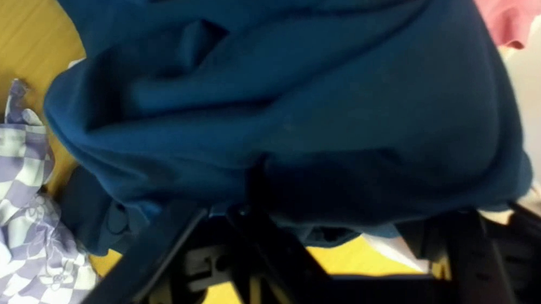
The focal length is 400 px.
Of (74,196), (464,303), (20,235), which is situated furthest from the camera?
(74,196)

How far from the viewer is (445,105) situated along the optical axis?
0.101m

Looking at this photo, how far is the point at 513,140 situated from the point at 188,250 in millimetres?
93

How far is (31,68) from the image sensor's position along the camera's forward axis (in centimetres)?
21.4

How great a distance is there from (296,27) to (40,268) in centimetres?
21.1

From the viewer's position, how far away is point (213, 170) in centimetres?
12.0

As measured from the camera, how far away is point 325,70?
0.100 meters

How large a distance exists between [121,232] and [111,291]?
153 mm

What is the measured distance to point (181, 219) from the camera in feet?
0.369

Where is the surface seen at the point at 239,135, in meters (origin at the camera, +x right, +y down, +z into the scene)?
(-0.008, -0.005, 0.106)

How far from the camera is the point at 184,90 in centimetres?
10.9

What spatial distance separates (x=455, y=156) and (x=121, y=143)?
0.093m

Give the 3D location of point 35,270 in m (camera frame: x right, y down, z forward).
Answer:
(-0.133, 0.067, 0.222)

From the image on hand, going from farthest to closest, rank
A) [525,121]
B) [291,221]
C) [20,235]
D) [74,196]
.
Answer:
[525,121] > [74,196] > [20,235] > [291,221]

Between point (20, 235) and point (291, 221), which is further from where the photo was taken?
point (20, 235)

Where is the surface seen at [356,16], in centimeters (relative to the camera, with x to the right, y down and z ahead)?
(2.0, -3.2, 9.5)

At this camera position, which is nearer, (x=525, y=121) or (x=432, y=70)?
(x=432, y=70)

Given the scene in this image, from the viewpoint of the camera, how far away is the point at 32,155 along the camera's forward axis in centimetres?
20.3

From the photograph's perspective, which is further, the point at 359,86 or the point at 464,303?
the point at 359,86

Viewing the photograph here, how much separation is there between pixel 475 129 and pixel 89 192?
0.208 meters

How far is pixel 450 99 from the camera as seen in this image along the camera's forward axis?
0.101m

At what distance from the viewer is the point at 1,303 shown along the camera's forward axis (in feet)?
0.726

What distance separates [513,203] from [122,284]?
0.351ft
